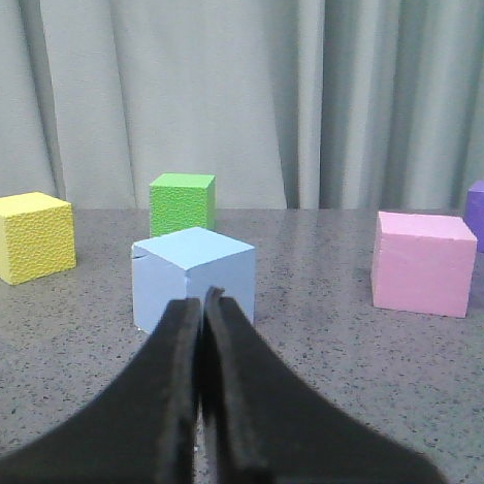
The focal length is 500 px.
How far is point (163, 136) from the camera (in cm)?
64.4
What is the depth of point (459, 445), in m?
0.242
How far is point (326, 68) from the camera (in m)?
0.639
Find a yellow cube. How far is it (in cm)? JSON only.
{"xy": [25, 230], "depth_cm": 41.8}
